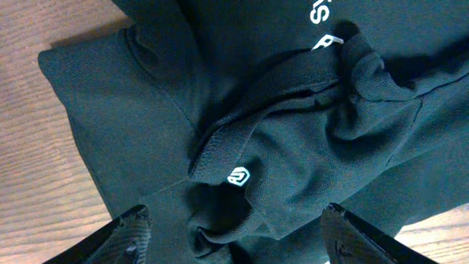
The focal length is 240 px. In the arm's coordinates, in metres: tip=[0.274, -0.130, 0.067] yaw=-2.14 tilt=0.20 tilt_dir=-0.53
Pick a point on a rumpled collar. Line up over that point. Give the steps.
Rumpled collar: pixel (242, 143)
Where the gripper would land: (235, 170)
Error right in the image ~ 0.003 m
Error up in the image ~ 0.017 m
Image right, in the arm's axes = (cos(yaw), sin(yaw)) = (cos(-2.14), sin(-2.14)) = (-0.539, -0.842)
Image up, in the arm's axes = (-sin(yaw), cos(yaw)) = (0.842, -0.539)
Move = error right * image right + error up * image up = 0.003 * (-0.539, -0.842) + 0.017 * (0.842, -0.539) = (0.013, -0.012) m
Goal = tip + move = (0.274, -0.130) + (0.013, -0.012) = (0.287, -0.142) m
Length of the move = sqrt(0.013**2 + (-0.012)**2) = 0.018 m
Lined up already (within 0.02 m)? 0.018 < 0.02, so yes
